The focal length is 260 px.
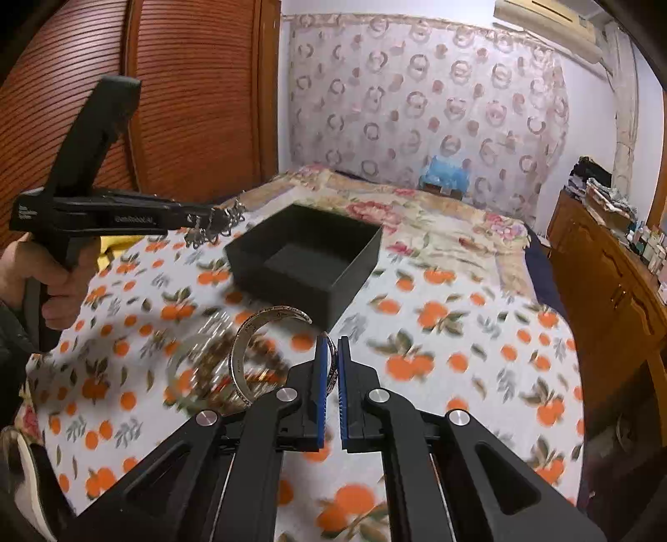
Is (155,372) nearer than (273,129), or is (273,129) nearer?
(155,372)

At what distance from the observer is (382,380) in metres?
0.203

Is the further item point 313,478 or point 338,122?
point 338,122

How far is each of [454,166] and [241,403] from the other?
206.1 centimetres

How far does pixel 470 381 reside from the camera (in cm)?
19.7

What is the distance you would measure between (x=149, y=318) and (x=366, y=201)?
3.725 feet

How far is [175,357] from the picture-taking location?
8.17 inches

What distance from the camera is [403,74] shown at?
4.617 feet

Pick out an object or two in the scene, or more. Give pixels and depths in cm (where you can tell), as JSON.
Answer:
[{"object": "box", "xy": [309, 259], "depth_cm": 32.9}, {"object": "pale bangle", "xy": [209, 367]}, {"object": "orange-print cloth", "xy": [459, 334], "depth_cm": 23.9}, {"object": "silver open bangle", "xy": [254, 350]}]

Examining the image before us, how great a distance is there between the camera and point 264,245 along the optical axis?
0.309m

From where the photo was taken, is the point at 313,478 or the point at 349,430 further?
the point at 313,478

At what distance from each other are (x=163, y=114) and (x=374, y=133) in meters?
1.604

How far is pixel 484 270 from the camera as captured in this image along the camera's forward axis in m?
0.804

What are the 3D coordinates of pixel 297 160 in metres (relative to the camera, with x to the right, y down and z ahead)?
(-0.333, -1.140, 2.218)

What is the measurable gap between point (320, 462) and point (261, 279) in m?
0.171

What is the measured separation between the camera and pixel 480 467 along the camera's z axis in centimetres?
4.4

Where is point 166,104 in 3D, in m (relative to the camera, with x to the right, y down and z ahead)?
(-0.628, -0.667, 0.642)

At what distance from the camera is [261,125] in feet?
3.871
